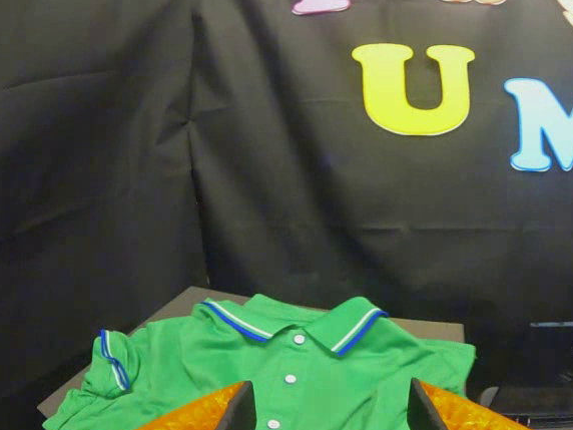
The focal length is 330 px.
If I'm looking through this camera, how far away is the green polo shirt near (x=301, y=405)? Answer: Approximately 21.2 cm.
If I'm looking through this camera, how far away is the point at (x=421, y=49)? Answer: Approximately 74.0 cm.
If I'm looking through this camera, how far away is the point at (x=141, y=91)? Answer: Approximately 77.3 cm.
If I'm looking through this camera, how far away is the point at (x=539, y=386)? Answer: Approximately 28.9 cm.
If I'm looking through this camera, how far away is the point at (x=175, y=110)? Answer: Approximately 86.7 cm.
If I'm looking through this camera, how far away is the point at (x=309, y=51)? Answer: Approximately 81.3 cm.
